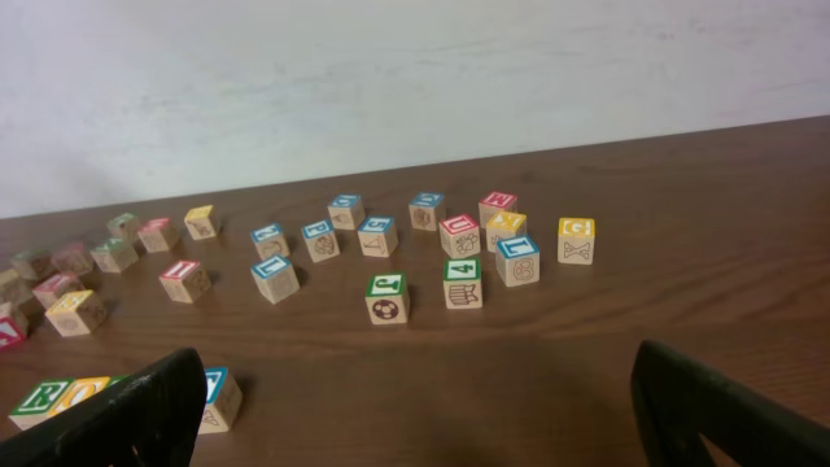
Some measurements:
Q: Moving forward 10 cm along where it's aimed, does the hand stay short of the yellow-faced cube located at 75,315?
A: Yes.
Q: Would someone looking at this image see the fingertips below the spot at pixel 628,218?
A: Yes.
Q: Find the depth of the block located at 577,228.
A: Approximately 37.2 cm.
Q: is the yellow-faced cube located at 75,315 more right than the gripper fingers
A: No.
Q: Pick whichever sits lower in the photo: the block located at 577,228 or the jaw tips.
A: The jaw tips.
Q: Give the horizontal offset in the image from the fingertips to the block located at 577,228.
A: 14.6 cm to the right.
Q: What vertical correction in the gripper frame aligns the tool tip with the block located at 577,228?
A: 8.1 cm down.
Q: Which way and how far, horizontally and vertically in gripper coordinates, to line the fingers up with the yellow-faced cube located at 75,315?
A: 31.3 cm to the left; 16.0 cm down.
